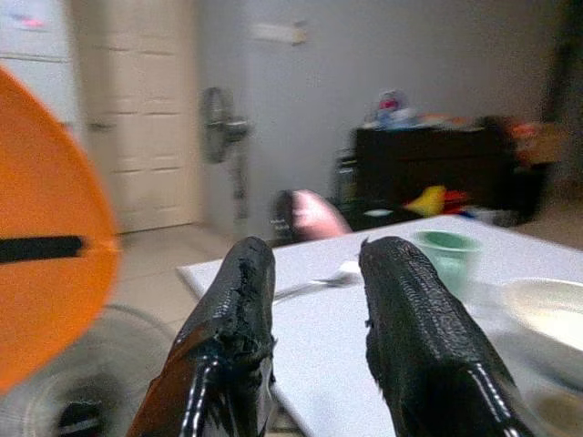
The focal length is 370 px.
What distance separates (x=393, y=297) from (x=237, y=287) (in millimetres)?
31

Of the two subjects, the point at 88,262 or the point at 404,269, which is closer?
the point at 404,269

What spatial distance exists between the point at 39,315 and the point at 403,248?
270 mm

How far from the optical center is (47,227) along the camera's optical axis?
0.836 ft

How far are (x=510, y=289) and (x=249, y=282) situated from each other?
47.2 cm

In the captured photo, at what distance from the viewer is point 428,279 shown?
73 millimetres

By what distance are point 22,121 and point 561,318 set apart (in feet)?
1.838

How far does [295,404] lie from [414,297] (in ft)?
1.027

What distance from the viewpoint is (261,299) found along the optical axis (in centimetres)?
7.5

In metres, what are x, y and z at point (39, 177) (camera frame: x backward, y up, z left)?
(-0.247, 0.026, 0.169)

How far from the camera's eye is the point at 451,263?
19.90 inches

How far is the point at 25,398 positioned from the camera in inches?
30.15

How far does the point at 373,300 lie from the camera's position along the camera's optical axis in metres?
0.086

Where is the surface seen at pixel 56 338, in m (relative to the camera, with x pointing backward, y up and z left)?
(-0.254, -0.084, 0.161)

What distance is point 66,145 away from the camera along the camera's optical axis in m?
0.242

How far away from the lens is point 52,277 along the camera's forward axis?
0.850 ft

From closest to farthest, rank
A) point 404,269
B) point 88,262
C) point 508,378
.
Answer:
point 508,378, point 404,269, point 88,262

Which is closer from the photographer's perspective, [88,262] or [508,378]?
[508,378]

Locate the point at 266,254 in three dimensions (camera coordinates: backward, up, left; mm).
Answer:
(-93, -10, 6)

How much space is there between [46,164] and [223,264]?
8.74 inches

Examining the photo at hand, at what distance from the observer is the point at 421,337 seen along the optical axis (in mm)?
61

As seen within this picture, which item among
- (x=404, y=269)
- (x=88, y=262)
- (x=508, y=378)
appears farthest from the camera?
(x=88, y=262)
